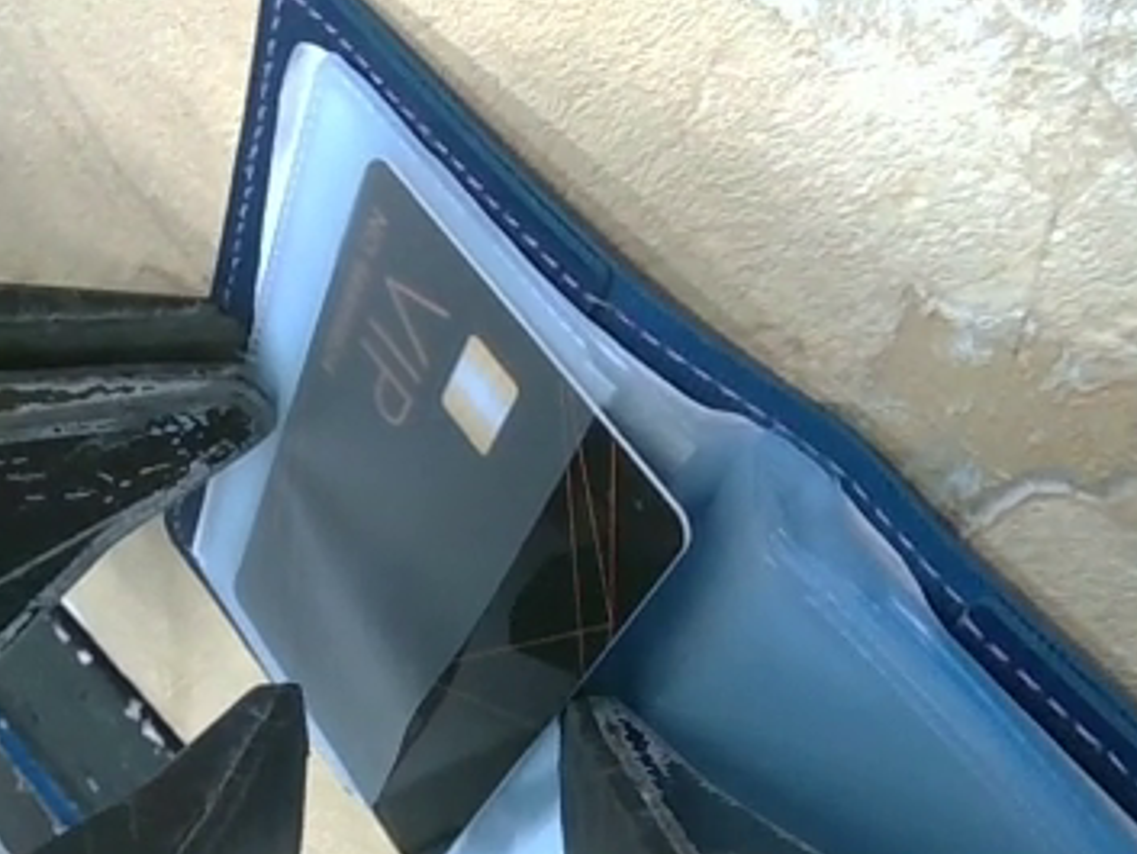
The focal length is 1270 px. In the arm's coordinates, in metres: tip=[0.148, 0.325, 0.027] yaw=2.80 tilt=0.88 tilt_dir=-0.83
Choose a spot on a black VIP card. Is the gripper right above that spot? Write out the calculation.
Black VIP card: at (458, 539)
Where the gripper would land: (465, 692)
Gap right in the picture ≈ -0.001 m
Gap up in the picture ≈ 0.020 m
Picture right, in the arm's axes = (cos(yaw), sin(yaw)) = (cos(2.80), sin(2.80)) = (-0.942, 0.335)
Picture up, in the arm's axes = (-sin(yaw), cos(yaw)) = (-0.335, -0.942)
Move = gap right · picture right + gap up · picture up = -0.001 · (-0.942, 0.335) + 0.020 · (-0.335, -0.942) = (-0.006, -0.019) m
Target = tip + move = (0.148, 0.325) + (-0.006, -0.019) = (0.142, 0.306) m
Distance to move = √((-0.006)² + (-0.019)²) = 0.01992 m
Lined up (within 0.02 m)? 0.01992 < 0.02, so yes
